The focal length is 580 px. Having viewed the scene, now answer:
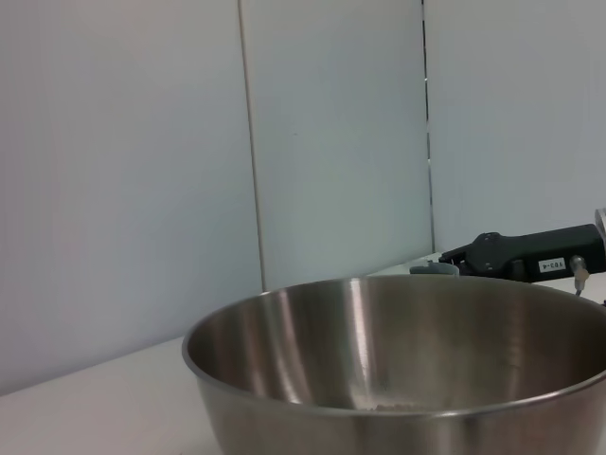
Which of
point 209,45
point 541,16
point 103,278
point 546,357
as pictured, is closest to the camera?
point 546,357

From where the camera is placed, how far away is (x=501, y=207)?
0.894 m

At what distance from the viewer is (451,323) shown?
0.372 metres

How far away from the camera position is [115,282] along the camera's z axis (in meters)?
0.564

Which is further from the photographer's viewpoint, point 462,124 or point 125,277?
point 462,124

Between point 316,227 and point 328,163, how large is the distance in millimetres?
88

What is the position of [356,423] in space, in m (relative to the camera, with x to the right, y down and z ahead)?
(0.020, 0.063, 0.190)

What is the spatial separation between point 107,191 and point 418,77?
56.7 cm

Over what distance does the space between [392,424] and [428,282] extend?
0.207 meters

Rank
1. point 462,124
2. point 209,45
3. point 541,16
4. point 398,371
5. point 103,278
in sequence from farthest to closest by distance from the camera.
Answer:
point 462,124 > point 541,16 > point 209,45 > point 103,278 > point 398,371

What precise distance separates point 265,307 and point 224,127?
13.38 inches

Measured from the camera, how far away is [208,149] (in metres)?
0.635

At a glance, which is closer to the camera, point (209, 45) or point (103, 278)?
point (103, 278)

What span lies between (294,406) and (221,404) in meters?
0.037

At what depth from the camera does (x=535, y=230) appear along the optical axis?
866 mm

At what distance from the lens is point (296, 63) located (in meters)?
0.727

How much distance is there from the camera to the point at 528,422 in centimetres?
19.2

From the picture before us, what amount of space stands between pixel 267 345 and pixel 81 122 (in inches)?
12.01

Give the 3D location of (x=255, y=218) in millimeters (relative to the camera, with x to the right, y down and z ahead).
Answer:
(-49, -14, 687)

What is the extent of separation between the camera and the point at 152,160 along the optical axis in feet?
1.922

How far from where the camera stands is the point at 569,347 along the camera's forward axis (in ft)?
1.006

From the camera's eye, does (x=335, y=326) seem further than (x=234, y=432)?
Yes

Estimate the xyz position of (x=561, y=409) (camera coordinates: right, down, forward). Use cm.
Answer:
(8.9, 6.0, 19.5)
